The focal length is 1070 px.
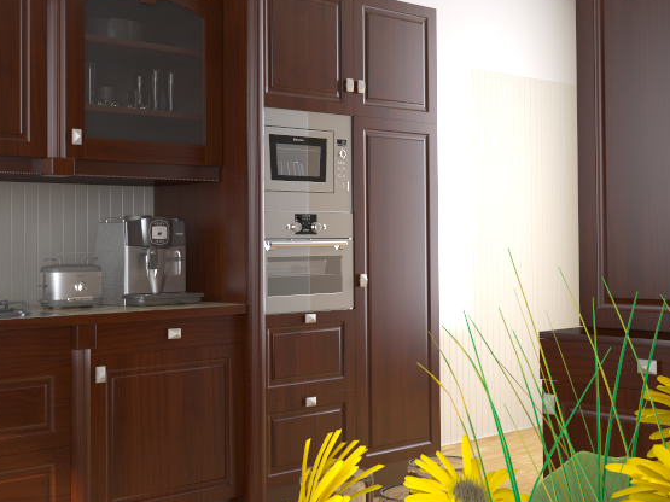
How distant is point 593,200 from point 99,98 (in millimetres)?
1691

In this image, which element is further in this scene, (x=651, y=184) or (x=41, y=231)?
(x=41, y=231)

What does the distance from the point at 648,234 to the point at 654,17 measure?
1.81ft

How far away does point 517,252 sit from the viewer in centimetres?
587

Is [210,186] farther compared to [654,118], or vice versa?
[210,186]

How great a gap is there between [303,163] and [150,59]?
27.9 inches

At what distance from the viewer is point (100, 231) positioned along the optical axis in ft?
12.7

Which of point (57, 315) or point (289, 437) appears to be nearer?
point (57, 315)

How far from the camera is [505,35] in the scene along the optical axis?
19.0ft

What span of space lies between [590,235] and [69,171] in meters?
1.66

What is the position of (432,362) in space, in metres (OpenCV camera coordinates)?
(0.41, 0.47, 4.53)

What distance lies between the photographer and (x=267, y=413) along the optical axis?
3.91 metres

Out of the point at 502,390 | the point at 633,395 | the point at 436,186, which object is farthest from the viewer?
the point at 502,390

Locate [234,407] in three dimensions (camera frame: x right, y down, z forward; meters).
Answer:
(-0.35, 0.55, 3.80)

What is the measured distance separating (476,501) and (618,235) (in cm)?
246

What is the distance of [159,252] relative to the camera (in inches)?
151

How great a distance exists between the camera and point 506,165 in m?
5.80

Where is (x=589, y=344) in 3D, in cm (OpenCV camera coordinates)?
(63, 23, 265)

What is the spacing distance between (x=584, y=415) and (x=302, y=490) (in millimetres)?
2428

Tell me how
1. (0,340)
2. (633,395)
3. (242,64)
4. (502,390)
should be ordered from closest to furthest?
(633,395)
(0,340)
(242,64)
(502,390)

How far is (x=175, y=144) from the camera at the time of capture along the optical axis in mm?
3766

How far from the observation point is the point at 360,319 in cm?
423

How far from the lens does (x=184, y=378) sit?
144 inches
